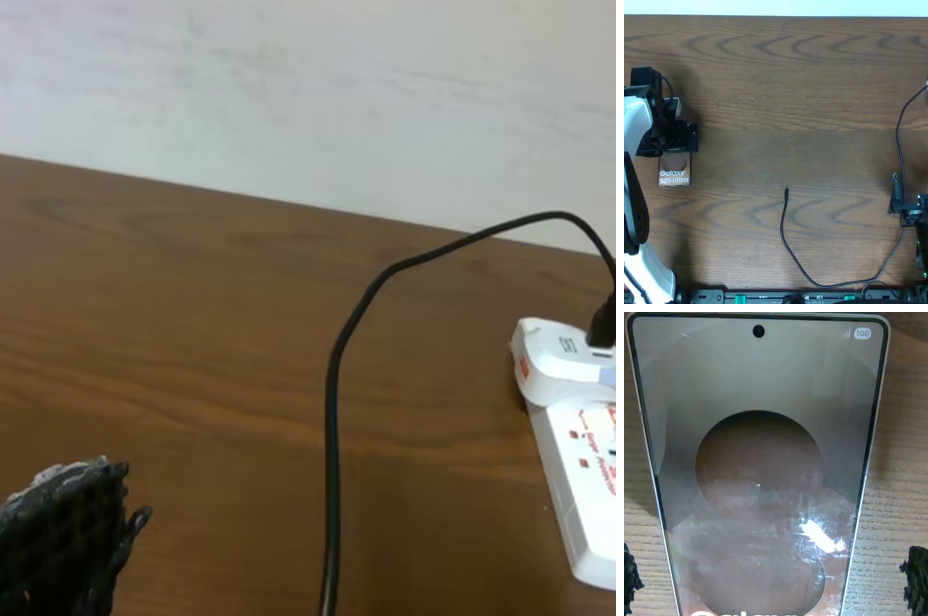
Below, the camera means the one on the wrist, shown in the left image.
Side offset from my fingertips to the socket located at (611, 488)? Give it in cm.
11.8 cm to the right
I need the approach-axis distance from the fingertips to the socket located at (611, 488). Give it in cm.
15.6 cm
